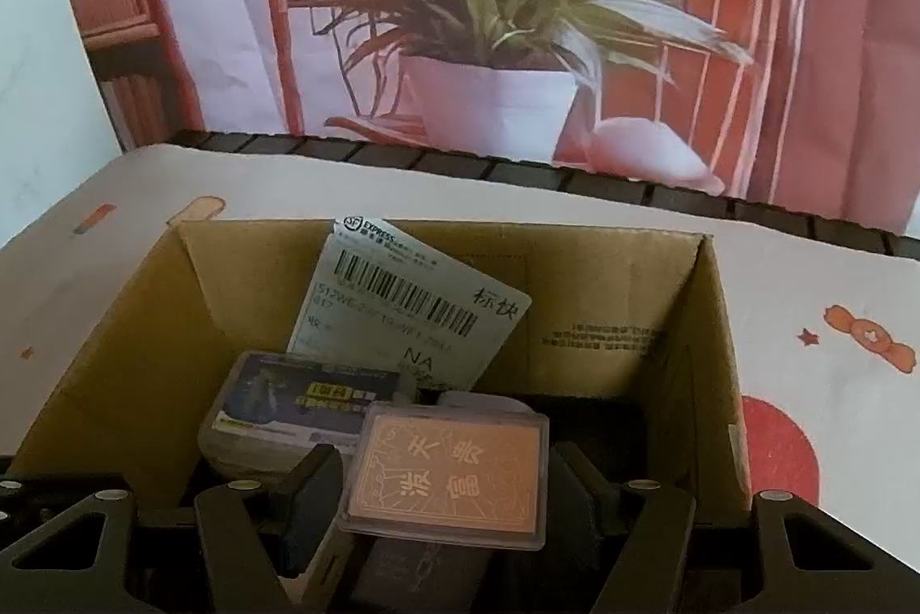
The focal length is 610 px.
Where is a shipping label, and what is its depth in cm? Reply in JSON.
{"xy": [415, 307], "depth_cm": 22.8}
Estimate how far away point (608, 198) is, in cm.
41.3
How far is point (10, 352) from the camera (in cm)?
34.9
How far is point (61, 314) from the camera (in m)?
0.374
